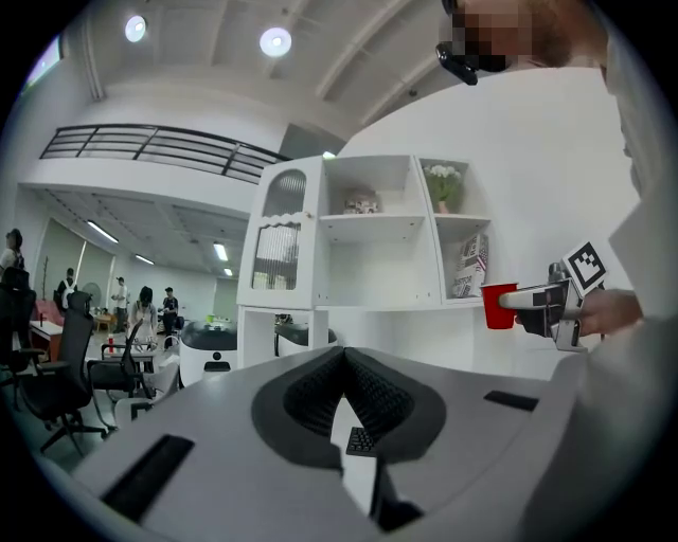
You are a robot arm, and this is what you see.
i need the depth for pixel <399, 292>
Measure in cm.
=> About 69.2 cm
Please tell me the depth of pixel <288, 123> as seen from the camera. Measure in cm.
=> About 269.1 cm
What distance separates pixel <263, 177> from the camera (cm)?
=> About 64.4 cm
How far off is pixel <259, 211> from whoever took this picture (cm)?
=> About 59.9 cm
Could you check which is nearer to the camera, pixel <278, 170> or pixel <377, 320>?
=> Pixel <278, 170>
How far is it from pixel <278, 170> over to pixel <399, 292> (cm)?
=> About 78.8 cm
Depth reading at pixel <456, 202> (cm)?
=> About 64.9 cm
